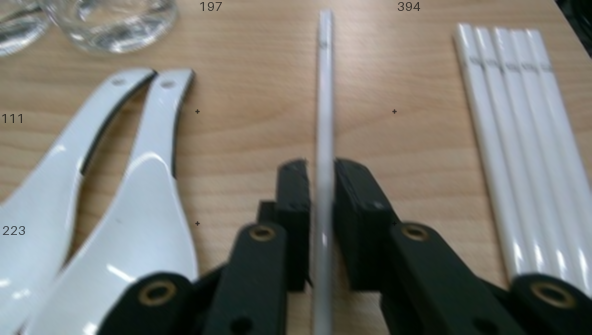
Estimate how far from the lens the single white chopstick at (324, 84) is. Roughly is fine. 14 cm
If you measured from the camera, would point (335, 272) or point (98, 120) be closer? point (335, 272)
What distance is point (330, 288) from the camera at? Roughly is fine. 9 cm
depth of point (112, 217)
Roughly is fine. 10 cm
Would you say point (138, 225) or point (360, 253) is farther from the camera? point (138, 225)
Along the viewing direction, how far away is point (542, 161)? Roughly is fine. 12 cm
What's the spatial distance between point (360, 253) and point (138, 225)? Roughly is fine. 7 cm
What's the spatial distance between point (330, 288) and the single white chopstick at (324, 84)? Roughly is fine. 9 cm
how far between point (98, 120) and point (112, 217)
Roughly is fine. 4 cm
